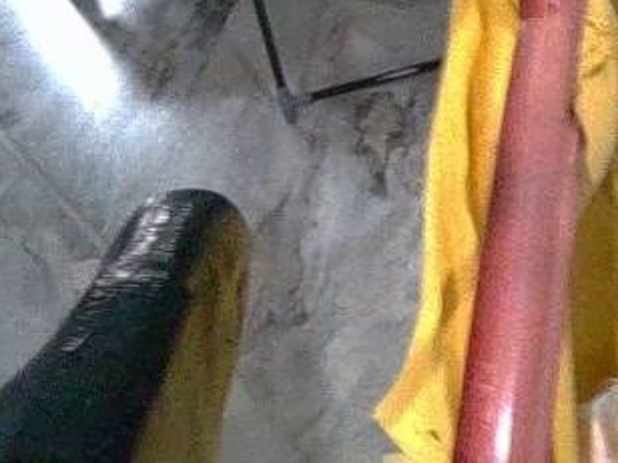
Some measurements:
How far does the camera sit from the point at [336, 265]? (Unit: cm) Round it.
=> 118 cm
I'd like the distance from the camera to the point at [33, 173]. (Unit: cm) Round it.
=> 129 cm
what is distance of the point at [297, 409] to the camera
(Unit: cm) Round it.
=> 104 cm
how far away is the point at [546, 161] from the camera in this shot
(Unit: cm) Round it.
=> 11 cm
How much is the distance from the point at [316, 313] to the point at [65, 239]? (Unit: cm) Round it.
=> 50 cm
